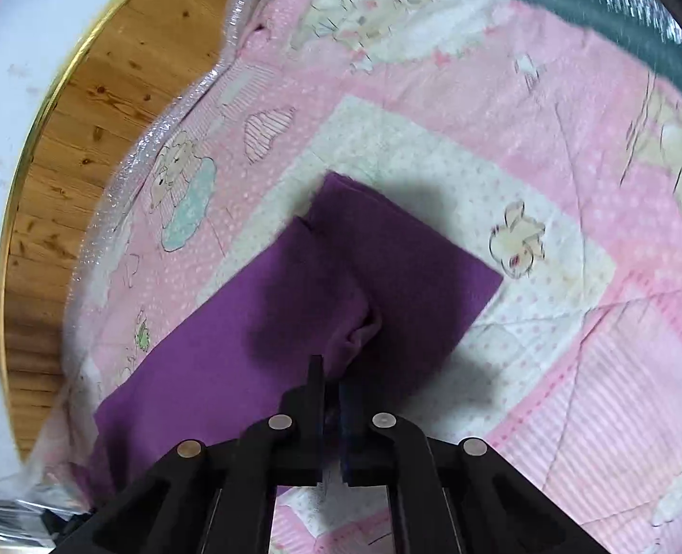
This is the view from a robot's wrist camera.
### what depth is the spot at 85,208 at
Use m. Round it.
0.31 m.

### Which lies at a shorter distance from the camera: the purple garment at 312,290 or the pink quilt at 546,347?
The pink quilt.

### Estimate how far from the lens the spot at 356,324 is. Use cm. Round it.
14 cm.

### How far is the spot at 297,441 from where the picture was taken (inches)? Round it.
3 in.

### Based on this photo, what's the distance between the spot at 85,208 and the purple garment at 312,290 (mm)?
421 mm.

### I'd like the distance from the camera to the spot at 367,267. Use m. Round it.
0.15 m.

